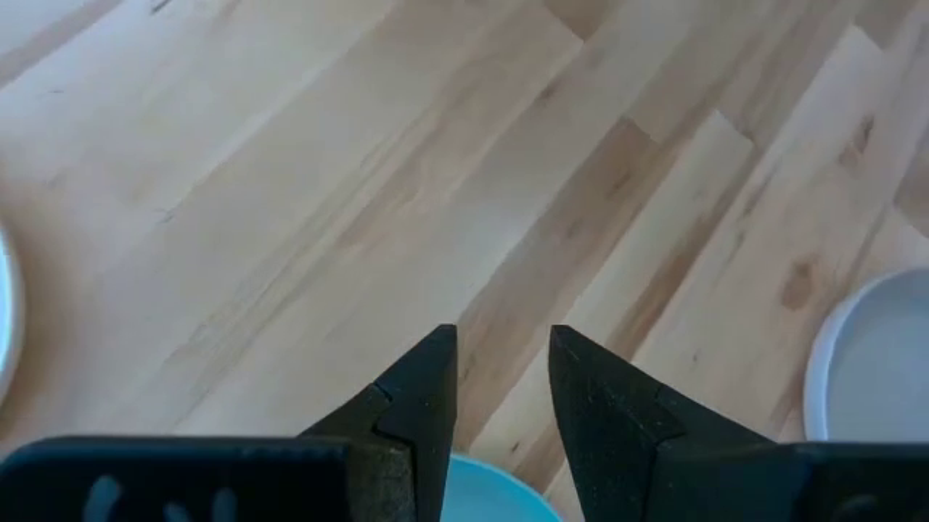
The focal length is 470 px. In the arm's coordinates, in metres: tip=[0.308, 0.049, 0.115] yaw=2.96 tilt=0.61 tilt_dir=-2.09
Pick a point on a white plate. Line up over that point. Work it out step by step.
White plate: at (865, 389)
Going straight down, the gripper lands at: (431, 358)
Offset right in the image ≈ 0.268 m
Offset up in the image ≈ -0.019 m
Image right, in the arm's axes = (cos(yaw), sin(yaw)) = (cos(2.96), sin(2.96)) = (-0.984, 0.181)
Image up, in the arm's axes = (-sin(yaw), cos(yaw)) = (-0.181, -0.984)
Move = offset right * image right + offset up * image up = 0.268 * (-0.984, 0.181) + (-0.019) * (-0.181, -0.984) = (-0.260, 0.067) m
Goal = tip + move = (0.308, 0.049) + (-0.260, 0.067) = (0.048, 0.116) m
Length of the move = sqrt((-0.260)^2 + 0.067^2) = 0.268 m
Lined up before moving (within 0.02 m)? 0.268 >= 0.02, so no
